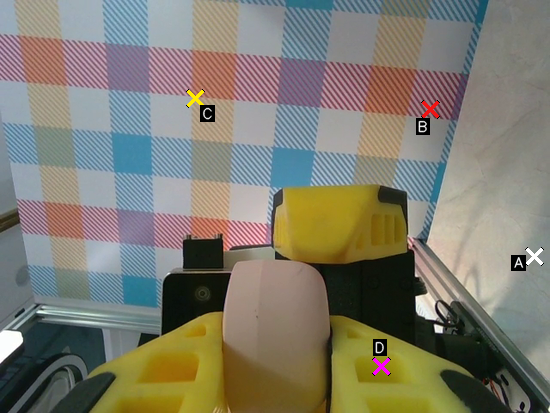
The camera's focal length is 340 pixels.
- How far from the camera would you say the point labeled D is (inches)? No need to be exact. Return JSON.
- {"value_in": 3}
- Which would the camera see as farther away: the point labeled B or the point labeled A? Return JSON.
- {"value": "point labeled B"}
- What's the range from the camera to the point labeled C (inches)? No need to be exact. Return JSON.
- {"value_in": 27}
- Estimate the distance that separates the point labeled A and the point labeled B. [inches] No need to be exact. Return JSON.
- {"value_in": 14}
